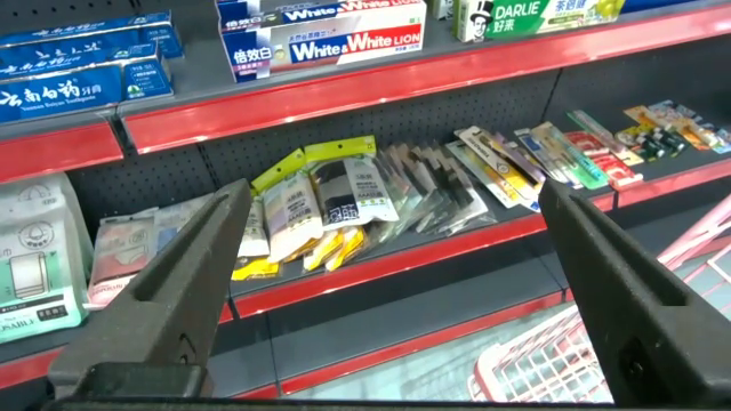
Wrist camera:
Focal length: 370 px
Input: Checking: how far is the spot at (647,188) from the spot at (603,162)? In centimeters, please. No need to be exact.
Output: 11
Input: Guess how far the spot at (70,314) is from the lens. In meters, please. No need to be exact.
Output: 0.68
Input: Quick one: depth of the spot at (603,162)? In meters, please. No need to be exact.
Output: 0.91
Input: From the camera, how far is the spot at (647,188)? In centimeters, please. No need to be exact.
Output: 88
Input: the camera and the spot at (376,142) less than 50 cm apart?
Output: nope
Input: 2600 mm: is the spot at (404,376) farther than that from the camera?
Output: nope
